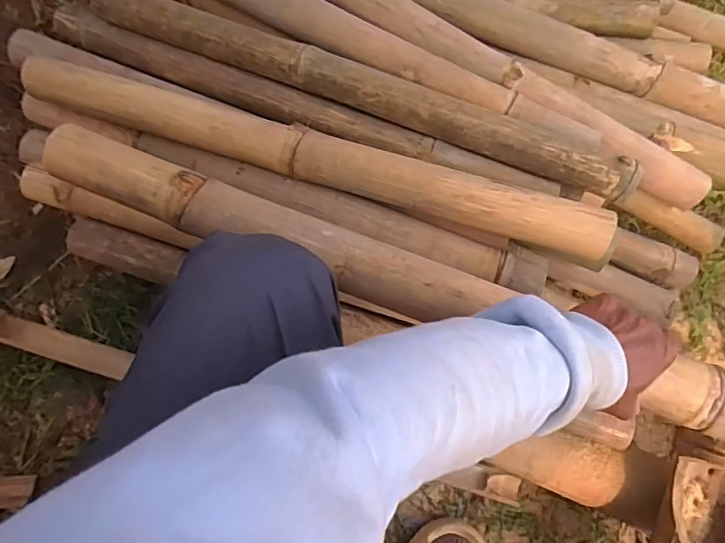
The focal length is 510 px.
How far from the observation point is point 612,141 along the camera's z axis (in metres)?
0.627

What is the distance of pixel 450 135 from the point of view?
0.581m

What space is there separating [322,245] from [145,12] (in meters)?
0.393

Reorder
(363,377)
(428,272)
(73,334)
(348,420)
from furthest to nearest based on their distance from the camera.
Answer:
(73,334) > (428,272) > (363,377) > (348,420)

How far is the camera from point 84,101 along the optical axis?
601 millimetres

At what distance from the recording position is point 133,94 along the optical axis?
571 millimetres

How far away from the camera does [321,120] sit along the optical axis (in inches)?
24.01

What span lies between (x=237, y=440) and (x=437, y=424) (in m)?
0.102

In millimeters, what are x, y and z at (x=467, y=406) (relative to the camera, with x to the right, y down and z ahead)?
(55, 71, 267)

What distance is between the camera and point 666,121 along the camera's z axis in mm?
666

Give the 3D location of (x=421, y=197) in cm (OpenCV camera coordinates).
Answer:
(6.4, -8.1, 54.8)

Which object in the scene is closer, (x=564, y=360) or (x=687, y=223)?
(x=564, y=360)

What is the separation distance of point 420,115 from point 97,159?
1.107ft

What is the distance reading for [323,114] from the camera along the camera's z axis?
23.95 inches

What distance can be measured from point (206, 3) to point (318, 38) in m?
0.183

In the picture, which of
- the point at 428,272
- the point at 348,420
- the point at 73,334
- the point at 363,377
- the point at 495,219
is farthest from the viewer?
the point at 73,334

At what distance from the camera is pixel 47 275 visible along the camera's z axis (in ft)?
2.389

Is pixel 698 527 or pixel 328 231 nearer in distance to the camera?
pixel 328 231

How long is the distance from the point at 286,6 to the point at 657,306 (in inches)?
24.14

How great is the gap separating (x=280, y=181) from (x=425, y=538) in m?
0.457

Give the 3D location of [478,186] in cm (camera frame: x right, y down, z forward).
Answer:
(12.5, -9.2, 53.9)

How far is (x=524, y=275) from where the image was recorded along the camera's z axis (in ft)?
1.806

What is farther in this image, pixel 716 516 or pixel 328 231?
pixel 716 516
